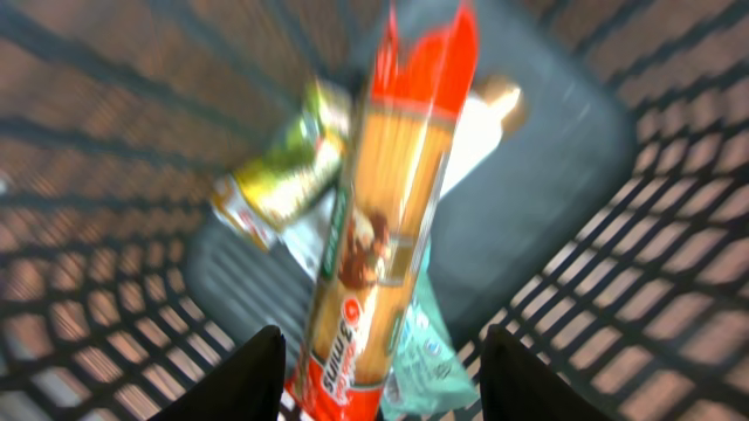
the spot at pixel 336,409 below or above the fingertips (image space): Below.
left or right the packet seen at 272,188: Left.
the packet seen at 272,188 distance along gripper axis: 7 inches.
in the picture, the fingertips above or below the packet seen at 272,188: Below.
